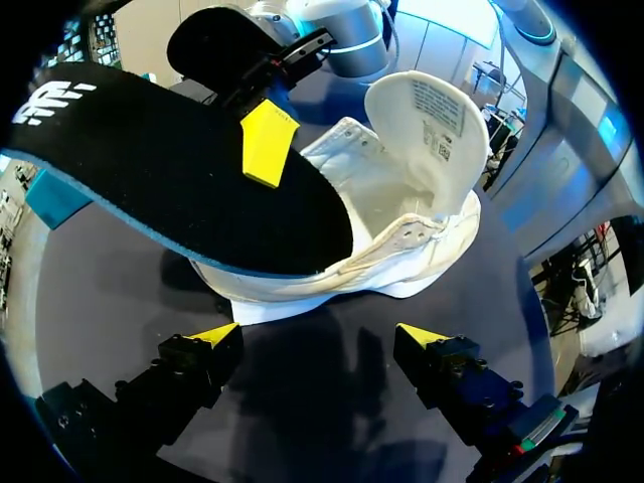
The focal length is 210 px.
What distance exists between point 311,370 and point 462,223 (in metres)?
0.187

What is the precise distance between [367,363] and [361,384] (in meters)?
0.020

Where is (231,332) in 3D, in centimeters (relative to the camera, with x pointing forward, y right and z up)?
(8.8, -4.1, -4.0)

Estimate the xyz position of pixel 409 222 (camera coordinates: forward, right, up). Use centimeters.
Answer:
(10.2, 4.5, 1.2)

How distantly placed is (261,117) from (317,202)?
5.6cm

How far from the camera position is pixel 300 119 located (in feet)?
1.099

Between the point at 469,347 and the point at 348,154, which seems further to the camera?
the point at 348,154

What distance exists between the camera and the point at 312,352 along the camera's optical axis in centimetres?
16.4

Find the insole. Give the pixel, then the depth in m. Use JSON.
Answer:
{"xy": [172, 171], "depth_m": 0.058}

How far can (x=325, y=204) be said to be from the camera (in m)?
0.123

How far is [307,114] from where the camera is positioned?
1.137 ft

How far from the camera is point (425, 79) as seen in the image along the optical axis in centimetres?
6.9

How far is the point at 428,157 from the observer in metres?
0.117

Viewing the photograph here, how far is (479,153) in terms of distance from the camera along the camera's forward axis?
6.9 centimetres

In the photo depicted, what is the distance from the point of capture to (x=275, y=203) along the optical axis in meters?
0.095

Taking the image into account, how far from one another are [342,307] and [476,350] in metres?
0.129

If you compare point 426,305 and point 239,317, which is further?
point 426,305

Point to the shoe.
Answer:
(403, 201)

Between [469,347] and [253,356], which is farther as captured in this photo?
[253,356]
